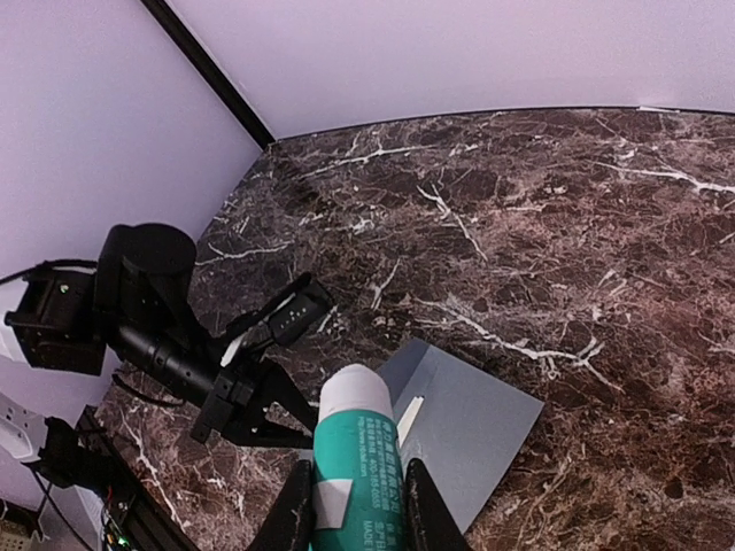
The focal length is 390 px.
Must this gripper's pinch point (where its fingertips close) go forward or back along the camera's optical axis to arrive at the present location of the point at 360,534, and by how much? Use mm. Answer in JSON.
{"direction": "back", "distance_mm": 26}

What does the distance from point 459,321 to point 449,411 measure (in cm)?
9.2

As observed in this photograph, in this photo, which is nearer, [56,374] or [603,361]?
[603,361]

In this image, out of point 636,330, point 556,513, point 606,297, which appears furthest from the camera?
point 606,297

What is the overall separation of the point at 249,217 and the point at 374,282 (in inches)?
13.54

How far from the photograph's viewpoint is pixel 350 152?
0.665 metres

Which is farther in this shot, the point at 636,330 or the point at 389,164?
the point at 389,164

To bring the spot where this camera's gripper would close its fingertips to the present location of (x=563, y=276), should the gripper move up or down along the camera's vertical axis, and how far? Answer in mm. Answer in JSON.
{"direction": "up", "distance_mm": 52}

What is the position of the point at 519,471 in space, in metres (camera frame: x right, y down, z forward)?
(0.129, 0.154, 0.268)

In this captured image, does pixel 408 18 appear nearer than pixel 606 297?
No

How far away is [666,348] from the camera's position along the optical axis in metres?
0.257

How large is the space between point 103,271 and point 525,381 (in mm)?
341

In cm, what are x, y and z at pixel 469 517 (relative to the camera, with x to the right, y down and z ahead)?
(8.9, 19.0, 26.2)

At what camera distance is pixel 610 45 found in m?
0.384

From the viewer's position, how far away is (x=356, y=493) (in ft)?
0.246

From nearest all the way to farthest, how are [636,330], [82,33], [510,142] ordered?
[636,330]
[510,142]
[82,33]

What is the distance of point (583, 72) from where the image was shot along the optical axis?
1.451ft

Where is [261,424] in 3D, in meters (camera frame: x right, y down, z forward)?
(-0.075, 0.116, 0.290)

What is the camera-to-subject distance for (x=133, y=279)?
0.776 ft

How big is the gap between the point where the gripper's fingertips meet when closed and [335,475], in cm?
1.7

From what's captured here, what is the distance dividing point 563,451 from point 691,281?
0.197m

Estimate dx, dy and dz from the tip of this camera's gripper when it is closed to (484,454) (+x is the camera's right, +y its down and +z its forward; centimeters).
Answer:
(10.4, 9.3, 19.5)

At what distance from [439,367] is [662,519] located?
24.0 cm

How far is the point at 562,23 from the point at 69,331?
0.634 m

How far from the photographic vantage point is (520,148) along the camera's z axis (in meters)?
0.475

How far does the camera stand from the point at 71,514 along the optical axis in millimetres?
469

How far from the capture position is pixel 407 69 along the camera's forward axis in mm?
586
